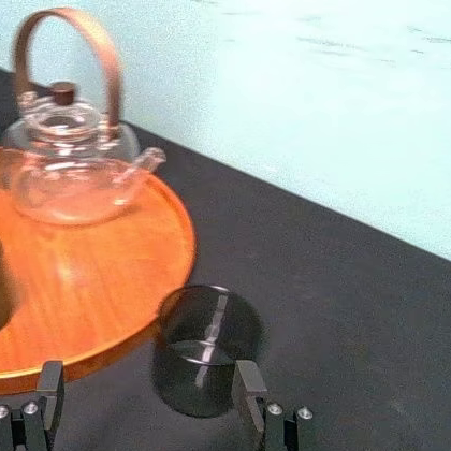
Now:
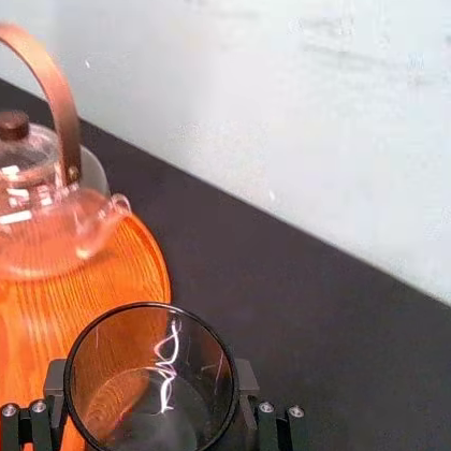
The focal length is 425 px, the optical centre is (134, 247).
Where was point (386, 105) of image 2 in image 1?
[366, 83]
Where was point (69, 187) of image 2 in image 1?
[111, 142]
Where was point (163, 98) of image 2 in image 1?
[176, 87]
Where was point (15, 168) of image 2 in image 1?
[65, 126]
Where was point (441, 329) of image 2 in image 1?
[415, 265]
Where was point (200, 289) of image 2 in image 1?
[215, 236]
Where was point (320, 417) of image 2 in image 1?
[319, 322]
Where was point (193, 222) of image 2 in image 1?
[205, 188]
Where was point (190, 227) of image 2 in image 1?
[203, 191]
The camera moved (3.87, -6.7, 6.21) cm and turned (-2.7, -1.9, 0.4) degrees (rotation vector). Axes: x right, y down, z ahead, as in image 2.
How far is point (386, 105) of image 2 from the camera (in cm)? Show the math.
Match in image 1: (366, 83)
Lens distortion: small
With the camera's turn undone = (366, 83) rotated by (2.7, 1.9, -0.4) degrees = (388, 54)
Disparity in y = 54 - 105 = -51 px
Pixels from centre = 54 - 247 = -193 px
Depth = (focal length * move down - pixels from centre * move ahead) / disparity = (425 * (-6.7) - (-193) * 6.21) / (-51) = (-2847.5 - (-1198.53)) / (-51) = -1648.97 / (-51) = 32.3 cm
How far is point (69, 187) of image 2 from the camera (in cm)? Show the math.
Match in image 1: (111, 142)
Lens distortion: small
With the camera's turn undone = (111, 142) rotated by (2.7, 1.9, -0.4) degrees = (124, 121)
Disparity in y = 121 - 187 = -66 px
Pixels from centre = 121 - 247 = -126 px
Depth = (focal length * move down - pixels from centre * move ahead) / disparity = (425 * (-6.7) - (-126) * 6.21) / (-66) = (-2847.5 - (-782.46)) / (-66) = -2065.04 / (-66) = 31.3 cm
